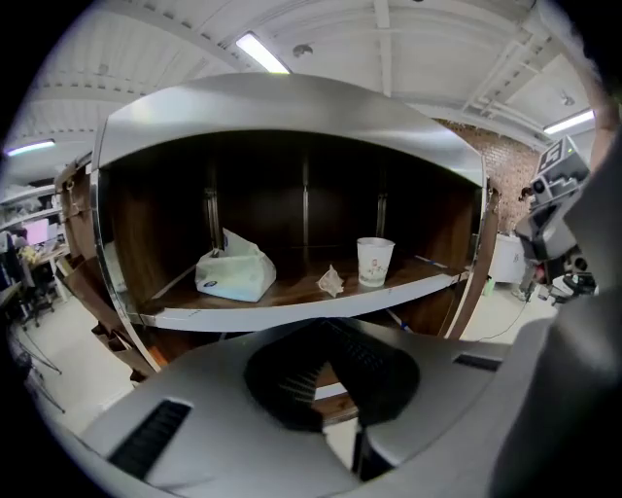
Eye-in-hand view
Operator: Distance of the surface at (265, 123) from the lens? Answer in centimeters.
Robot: 11.7
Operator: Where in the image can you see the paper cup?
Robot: (376, 262)
